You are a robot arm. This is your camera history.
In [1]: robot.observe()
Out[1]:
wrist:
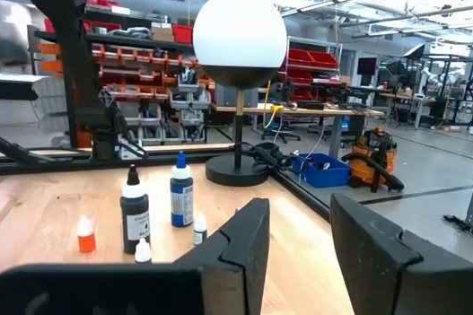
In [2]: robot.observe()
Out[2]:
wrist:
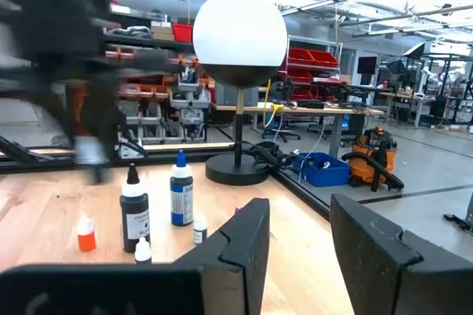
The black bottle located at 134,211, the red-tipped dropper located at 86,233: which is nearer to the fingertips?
the black bottle
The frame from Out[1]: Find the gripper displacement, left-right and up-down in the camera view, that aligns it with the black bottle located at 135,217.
192 mm to the left / 155 mm down
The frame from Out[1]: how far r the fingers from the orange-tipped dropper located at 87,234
386 mm
